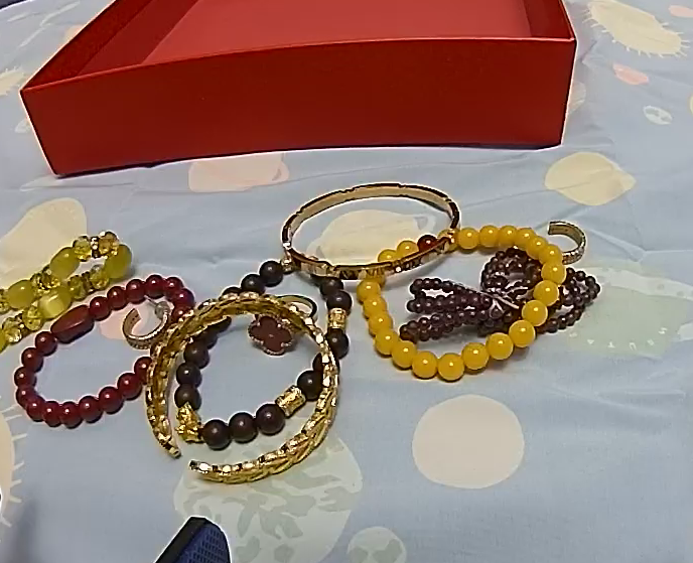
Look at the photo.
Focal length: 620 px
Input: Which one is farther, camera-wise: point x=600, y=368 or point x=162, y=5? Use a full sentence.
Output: Of the two, point x=600, y=368 and point x=162, y=5, the farther is point x=162, y=5.
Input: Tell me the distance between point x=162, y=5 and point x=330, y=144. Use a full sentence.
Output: A string stretched from point x=162, y=5 to point x=330, y=144 would measure 215 millimeters.
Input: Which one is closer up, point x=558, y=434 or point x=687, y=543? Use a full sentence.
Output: In this photo, of point x=558, y=434 and point x=687, y=543, the one closer to the camera is point x=687, y=543.
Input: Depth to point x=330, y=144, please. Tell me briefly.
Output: The z-distance from the camera to point x=330, y=144 is 258 millimeters.
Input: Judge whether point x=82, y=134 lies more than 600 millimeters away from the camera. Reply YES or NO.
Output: NO
